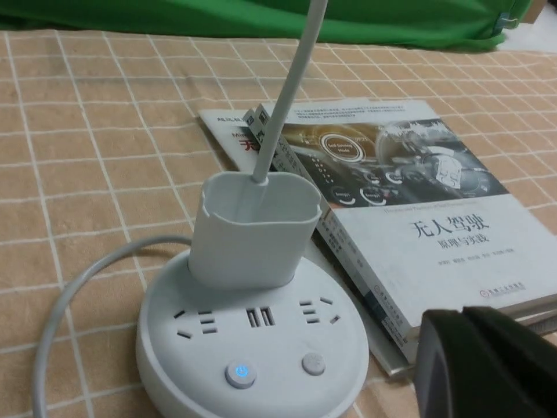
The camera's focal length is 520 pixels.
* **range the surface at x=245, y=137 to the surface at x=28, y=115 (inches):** 7.3
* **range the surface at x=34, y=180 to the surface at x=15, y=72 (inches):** 6.1
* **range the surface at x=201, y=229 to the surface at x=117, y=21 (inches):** 14.9
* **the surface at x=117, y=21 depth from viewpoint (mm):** 570
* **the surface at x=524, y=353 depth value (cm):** 9.6
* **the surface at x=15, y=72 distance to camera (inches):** 18.9
